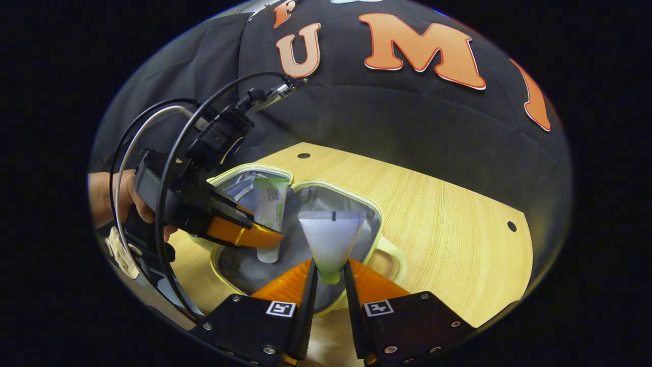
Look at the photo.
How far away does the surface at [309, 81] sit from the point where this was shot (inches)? About 19.9in.
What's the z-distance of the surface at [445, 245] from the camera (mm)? 266mm.
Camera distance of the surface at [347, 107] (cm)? About 50.7cm.
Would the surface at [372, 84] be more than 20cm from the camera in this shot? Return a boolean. True
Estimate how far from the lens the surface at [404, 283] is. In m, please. It's about 0.213m away.
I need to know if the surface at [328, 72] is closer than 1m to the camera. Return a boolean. True
